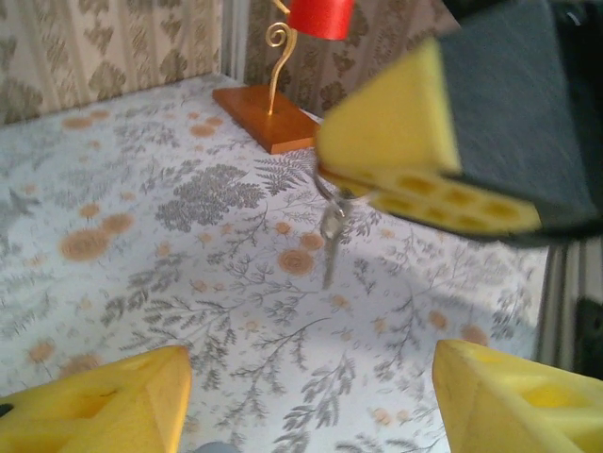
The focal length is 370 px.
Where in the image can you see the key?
(329, 256)

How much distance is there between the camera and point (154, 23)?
2.076 ft

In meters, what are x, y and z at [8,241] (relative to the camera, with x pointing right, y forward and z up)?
(-0.295, 0.362, -0.014)

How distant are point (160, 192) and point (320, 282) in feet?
0.761

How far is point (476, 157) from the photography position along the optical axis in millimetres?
85

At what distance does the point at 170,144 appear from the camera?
1.783 feet

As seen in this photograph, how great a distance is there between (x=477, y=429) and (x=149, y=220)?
0.410 meters

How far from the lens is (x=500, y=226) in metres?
0.108

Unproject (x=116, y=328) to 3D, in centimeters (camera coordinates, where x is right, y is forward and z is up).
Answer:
(-16.2, 31.3, -8.7)

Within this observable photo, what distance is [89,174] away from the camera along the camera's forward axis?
0.461 m

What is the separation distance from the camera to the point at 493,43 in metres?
0.089

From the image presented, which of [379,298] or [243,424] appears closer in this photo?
[243,424]

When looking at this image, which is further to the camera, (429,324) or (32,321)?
(429,324)

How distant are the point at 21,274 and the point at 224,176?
0.257m

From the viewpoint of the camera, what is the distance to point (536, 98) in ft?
0.284

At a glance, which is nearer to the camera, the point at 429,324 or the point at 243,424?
the point at 243,424

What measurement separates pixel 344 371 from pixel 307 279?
0.106 metres

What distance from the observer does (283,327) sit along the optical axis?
344 mm
